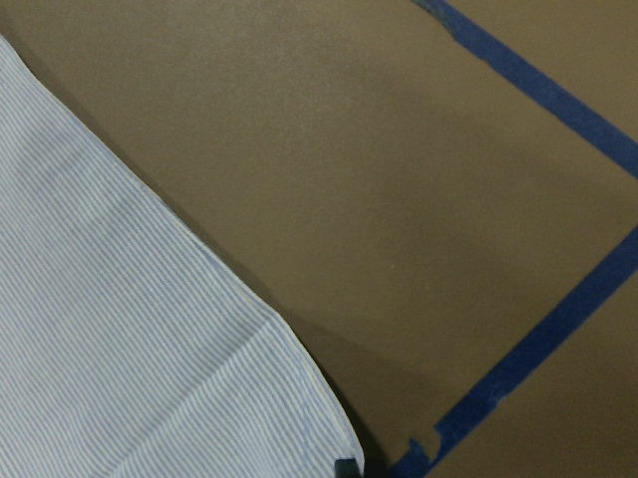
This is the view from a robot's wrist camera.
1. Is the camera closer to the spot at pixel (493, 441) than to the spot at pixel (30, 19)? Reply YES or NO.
YES
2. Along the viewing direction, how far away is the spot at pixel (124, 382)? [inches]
7.9 in
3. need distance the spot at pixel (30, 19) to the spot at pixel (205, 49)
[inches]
4.3 in
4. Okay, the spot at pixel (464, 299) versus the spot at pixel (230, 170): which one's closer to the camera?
the spot at pixel (464, 299)
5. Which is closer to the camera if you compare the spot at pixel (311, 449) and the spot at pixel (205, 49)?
the spot at pixel (311, 449)
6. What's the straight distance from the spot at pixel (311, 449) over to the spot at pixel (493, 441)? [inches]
2.6 in
